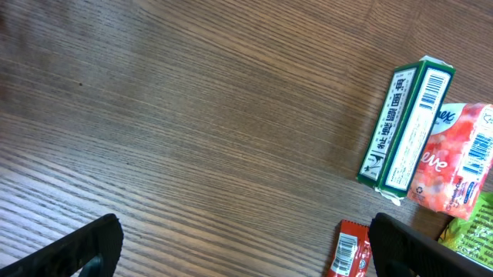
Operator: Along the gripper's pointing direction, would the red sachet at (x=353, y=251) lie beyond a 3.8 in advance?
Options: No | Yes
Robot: No
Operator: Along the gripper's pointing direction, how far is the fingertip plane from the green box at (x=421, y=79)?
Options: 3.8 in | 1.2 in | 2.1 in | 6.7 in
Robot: 3.8 in
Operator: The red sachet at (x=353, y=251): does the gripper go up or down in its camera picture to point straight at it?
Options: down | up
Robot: down
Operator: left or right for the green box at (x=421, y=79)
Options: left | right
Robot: right
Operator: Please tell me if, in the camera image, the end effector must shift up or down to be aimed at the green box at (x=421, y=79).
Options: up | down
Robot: up
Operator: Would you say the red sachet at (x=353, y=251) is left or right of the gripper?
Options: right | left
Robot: right
